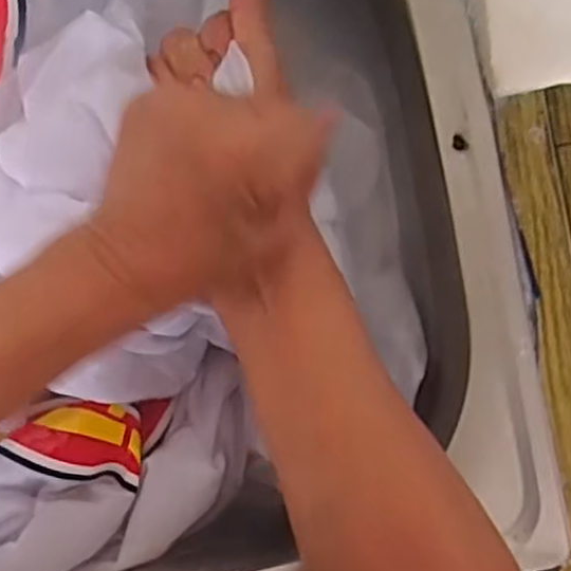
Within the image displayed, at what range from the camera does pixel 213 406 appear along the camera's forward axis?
1.317 feet

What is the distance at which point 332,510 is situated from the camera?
1.068ft

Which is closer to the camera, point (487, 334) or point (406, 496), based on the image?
point (406, 496)

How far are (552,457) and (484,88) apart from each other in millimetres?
183

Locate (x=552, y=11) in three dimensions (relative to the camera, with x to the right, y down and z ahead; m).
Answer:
(0.130, -0.133, 0.388)

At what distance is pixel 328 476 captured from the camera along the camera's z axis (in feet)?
1.064

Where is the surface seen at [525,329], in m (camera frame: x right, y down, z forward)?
(0.116, 0.022, 0.383)

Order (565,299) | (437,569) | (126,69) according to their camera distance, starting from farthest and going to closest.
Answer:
1. (565,299)
2. (126,69)
3. (437,569)

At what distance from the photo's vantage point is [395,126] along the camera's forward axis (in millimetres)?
424

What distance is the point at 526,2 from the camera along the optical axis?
0.386 meters

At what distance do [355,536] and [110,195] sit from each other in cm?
17.1

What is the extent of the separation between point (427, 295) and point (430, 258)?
2.0 cm

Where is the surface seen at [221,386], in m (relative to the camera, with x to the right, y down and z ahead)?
(-0.033, 0.053, 0.407)

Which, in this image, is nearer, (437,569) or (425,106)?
(437,569)

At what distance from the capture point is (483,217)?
387mm

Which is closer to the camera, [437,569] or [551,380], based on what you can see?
[437,569]

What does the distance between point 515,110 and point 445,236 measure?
71 millimetres

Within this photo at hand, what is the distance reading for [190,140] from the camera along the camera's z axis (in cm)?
29.0

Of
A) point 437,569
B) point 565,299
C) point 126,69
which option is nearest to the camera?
point 437,569

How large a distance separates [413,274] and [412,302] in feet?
0.052

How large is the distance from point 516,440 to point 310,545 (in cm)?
11.6

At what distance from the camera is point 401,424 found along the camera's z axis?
0.327m

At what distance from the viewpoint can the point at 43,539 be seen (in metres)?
0.368
